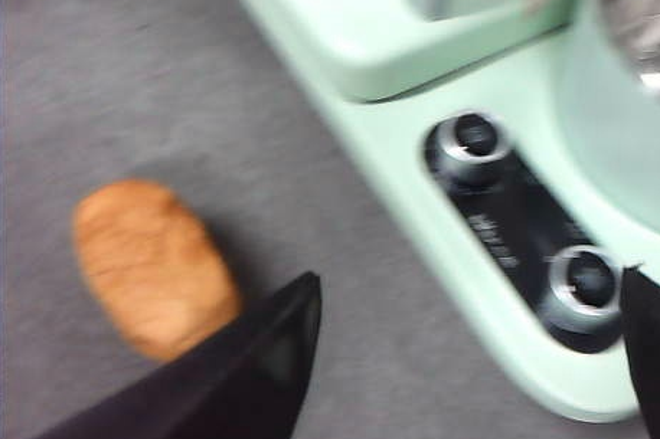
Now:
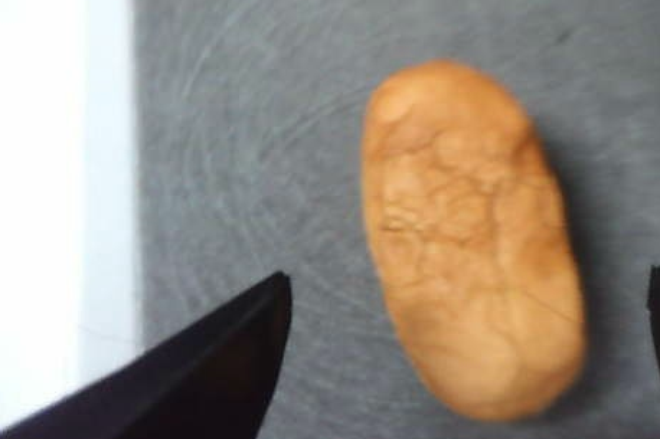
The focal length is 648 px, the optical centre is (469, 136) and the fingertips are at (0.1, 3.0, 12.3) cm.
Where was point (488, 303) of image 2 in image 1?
[167, 287]
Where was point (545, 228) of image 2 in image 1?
[191, 241]
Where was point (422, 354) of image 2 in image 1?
[136, 329]
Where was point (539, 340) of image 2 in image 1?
[202, 294]
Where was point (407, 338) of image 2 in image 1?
[125, 326]
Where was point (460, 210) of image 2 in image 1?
[139, 249]
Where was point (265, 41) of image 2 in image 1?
out of view
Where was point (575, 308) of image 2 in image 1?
[220, 272]
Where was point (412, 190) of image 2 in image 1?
[110, 249]
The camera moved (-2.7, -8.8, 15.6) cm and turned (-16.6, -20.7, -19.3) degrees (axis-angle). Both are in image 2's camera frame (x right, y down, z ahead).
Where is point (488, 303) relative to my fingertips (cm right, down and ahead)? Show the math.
Same point in image 1: (167, 287)
Lens distortion: small
Corrected for the turn = (167, 287) rotated by (16.6, 20.7, 19.3) degrees = (420, 33)
Shift in y = 33 - 303 = -270 px
Pixels from centre = 33 - 136 = -103 px
Depth = (focal length × move down - pixels from centre × move ahead) / shift = (648 × (-8.8) - (-103) × 15.6) / (-270) = (-5702.4 - (-1606.8)) / (-270) = -4095.6 / (-270) = 15.2 cm
Right of the camera = (x - centre x) × depth / focal length = (488 - 469) × 15.2 / 648 = 0.4 cm
Down from the camera = (y - centre y) × depth / focal length = (303 - 136) × 15.2 / 648 = 3.9 cm
From the fingertips = (right, down, depth) - fingertips = (0.4, 3.9, 15.2) - (0.1, 3.0, 12.3) = (0.3, 0.9, 2.9) cm
Between the fingers? no
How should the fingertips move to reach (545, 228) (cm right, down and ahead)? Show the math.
Same point in image 1: (191, 241)
Lens distortion: small
Corrected for the turn = (191, 241) rotated by (16.6, 20.7, 19.3) degrees = (450, -1)
Shift in y = -1 - 228 = -229 px
Pixels from centre = -1 - 136 = -137 px
Depth = (focal length × move down - pixels from centre × move ahead) / shift = (648 × (-8.8) - (-137) × 15.6) / (-229) = (-5702.4 - (-2137.2)) / (-229) = -3565.2 / (-229) = 15.6 cm
Right of the camera = (x - centre x) × depth / focal length = (545 - 469) × 15.6 / 648 = 1.8 cm
Down from the camera = (y - centre y) × depth / focal length = (228 - 136) × 15.6 / 648 = 2.2 cm
From the fingertips = (right, down, depth) - fingertips = (1.8, 2.2, 15.6) - (0.1, 3.0, 12.3) = (1.7, -0.8, 3.3) cm
Between the fingers? no
